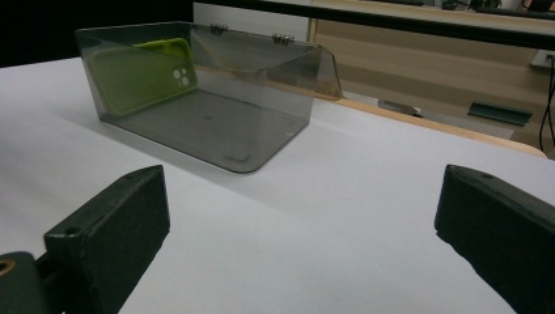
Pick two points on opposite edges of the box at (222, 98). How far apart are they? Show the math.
Physical size ≈ 25.6 cm
Edges: (86, 76), (310, 112)
Apparent size = √((310 − 86)² + (112 − 76)²) = 227 px
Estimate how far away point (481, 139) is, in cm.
43.5
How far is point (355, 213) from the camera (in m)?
0.24
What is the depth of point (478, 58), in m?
1.15
